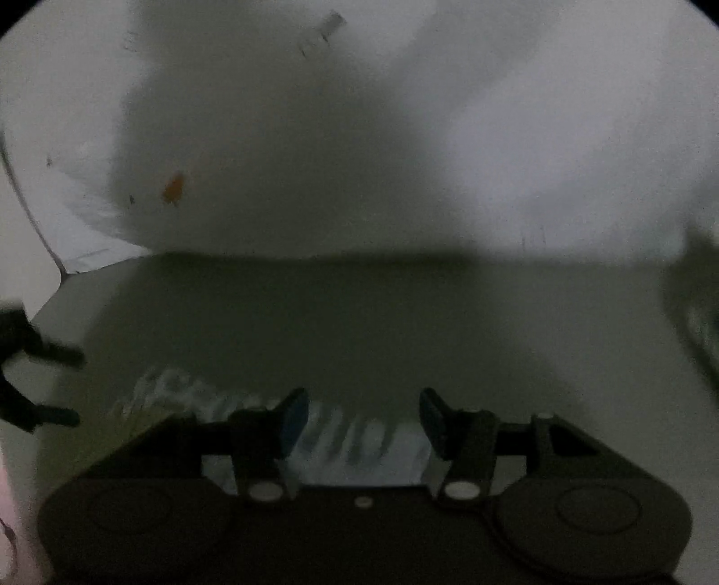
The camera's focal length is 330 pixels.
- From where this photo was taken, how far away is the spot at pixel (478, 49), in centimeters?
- 22.0 cm
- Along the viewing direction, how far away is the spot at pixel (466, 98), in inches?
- 10.4 in
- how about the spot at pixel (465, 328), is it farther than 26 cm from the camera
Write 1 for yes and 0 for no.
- 1
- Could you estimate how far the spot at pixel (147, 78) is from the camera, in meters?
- 0.282 m
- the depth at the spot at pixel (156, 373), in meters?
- 0.356 m
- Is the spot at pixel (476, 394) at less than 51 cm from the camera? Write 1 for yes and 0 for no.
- 1
